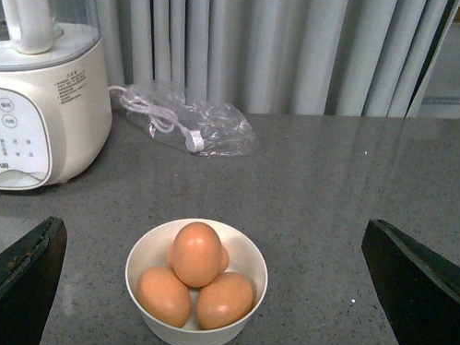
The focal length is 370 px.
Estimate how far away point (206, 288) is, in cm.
30.0
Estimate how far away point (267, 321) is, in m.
0.32
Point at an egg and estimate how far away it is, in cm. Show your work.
Location: (196, 254)
Endpoints: (176, 275), (217, 234)
Apparent size = √((217 − 176)² + (275 − 234)²) = 58 px
Actual size ≈ 4.7 cm
Depth = focal length × actual size ÷ apparent size = 370 × 4.7 ÷ 58 = 30.0 cm
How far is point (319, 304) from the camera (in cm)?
33.2
